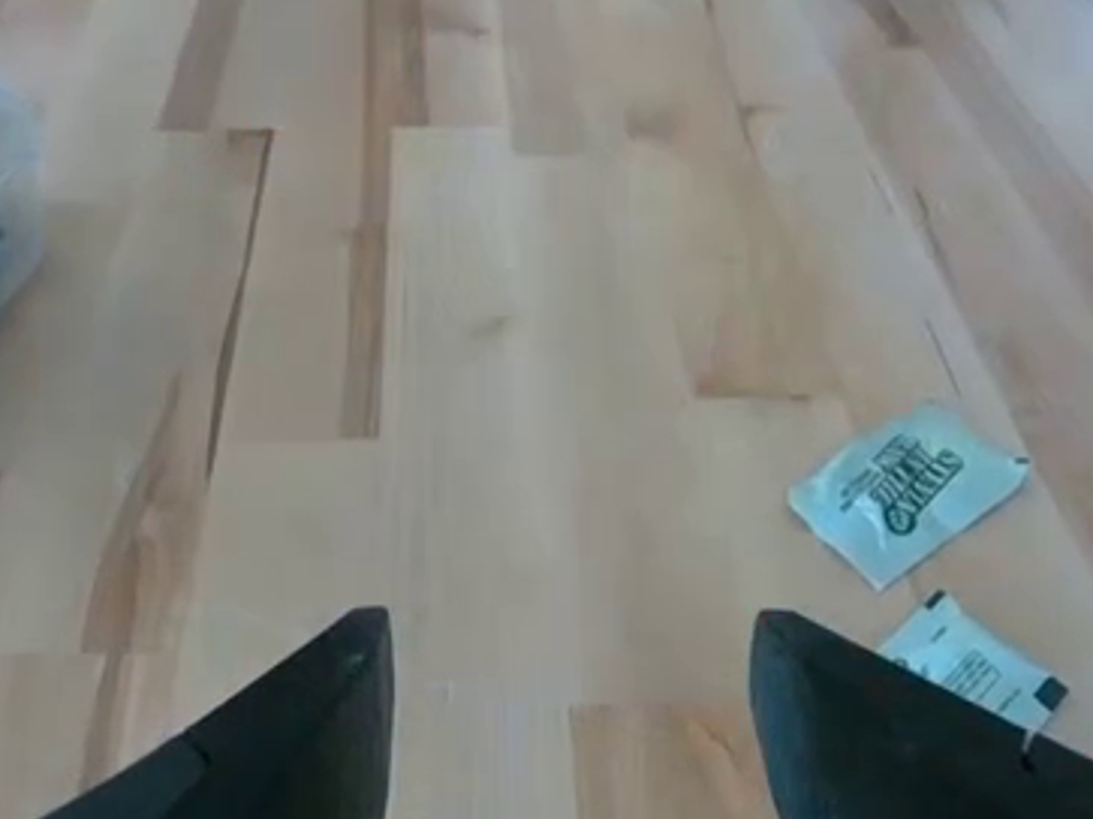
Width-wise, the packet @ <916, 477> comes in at 34 mm.
